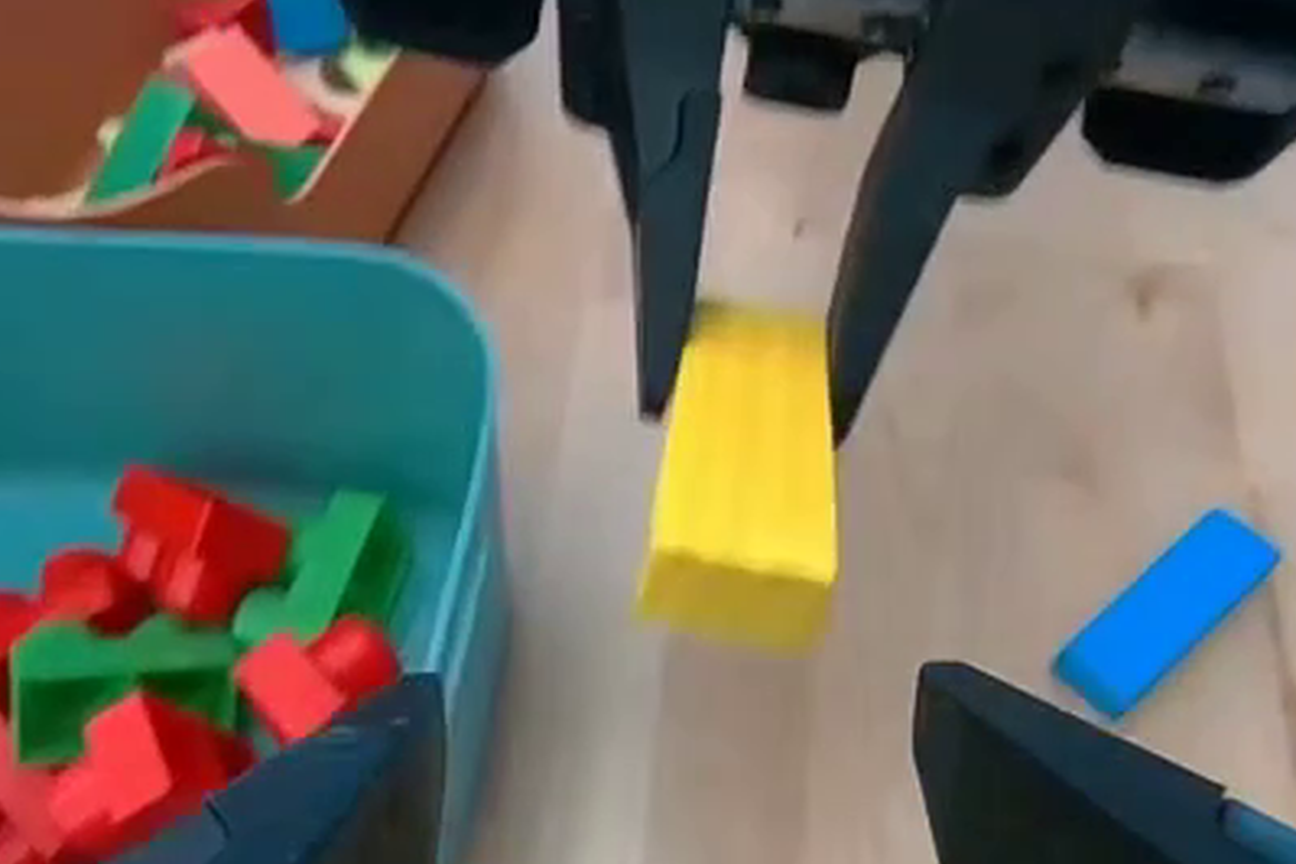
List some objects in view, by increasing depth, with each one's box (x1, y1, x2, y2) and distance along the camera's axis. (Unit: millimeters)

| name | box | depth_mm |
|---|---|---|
| red toy block | [52, 692, 253, 861] | 278 |
| red toy block | [234, 617, 400, 747] | 283 |
| green block | [13, 617, 240, 763] | 303 |
| blue block | [1056, 510, 1280, 718] | 321 |
| green block | [231, 490, 413, 646] | 337 |
| red toy block | [39, 549, 153, 633] | 345 |
| green block | [88, 78, 198, 201] | 434 |
| red toy block | [179, 26, 322, 149] | 441 |

